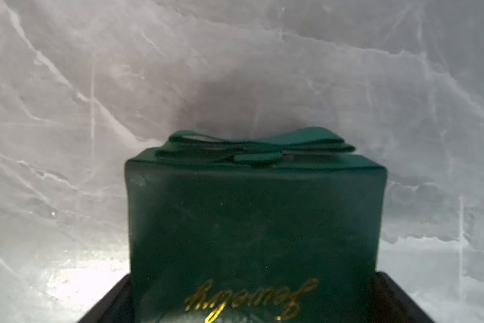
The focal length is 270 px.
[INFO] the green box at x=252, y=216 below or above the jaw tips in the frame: above
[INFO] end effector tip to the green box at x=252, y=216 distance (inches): 1.1
